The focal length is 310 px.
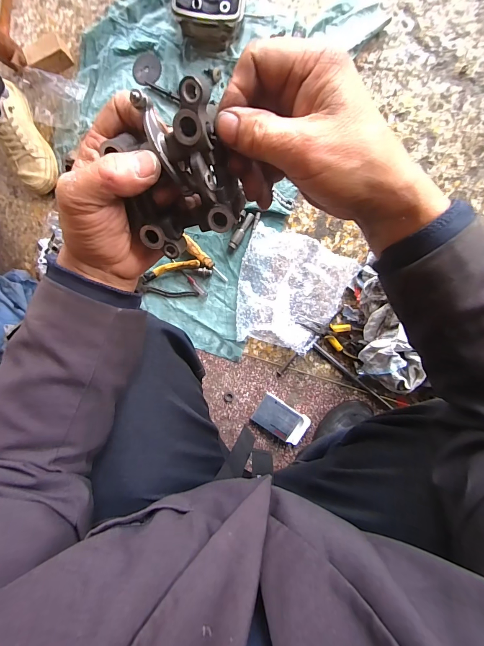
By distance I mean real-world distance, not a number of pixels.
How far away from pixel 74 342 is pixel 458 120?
2.496 feet

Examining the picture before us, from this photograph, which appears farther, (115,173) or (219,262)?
(219,262)

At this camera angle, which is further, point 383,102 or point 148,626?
point 383,102

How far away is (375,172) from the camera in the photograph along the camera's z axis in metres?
0.171

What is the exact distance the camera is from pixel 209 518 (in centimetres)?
25.2

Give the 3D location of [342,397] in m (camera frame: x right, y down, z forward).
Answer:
(0.212, 0.157, 0.647)

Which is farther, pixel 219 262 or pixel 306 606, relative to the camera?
pixel 219 262

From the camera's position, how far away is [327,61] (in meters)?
0.159

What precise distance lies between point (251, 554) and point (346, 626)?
68 mm

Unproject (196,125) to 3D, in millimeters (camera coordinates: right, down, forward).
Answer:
(-26, -111, 172)

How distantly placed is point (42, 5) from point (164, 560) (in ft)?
3.542

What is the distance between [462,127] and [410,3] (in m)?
0.253

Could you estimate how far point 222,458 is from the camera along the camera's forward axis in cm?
41.5

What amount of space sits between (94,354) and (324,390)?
513 millimetres

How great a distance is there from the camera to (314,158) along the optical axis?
6.36 inches

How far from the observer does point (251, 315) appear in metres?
0.633

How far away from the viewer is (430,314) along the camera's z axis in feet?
0.687

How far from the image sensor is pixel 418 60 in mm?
589

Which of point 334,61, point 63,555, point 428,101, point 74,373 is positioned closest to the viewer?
point 334,61

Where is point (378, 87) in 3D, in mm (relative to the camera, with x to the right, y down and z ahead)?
(266, -460, 600)

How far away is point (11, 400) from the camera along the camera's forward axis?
242mm

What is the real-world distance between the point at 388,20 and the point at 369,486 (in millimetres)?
804

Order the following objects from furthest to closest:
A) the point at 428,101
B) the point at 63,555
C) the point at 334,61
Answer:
the point at 428,101 → the point at 63,555 → the point at 334,61
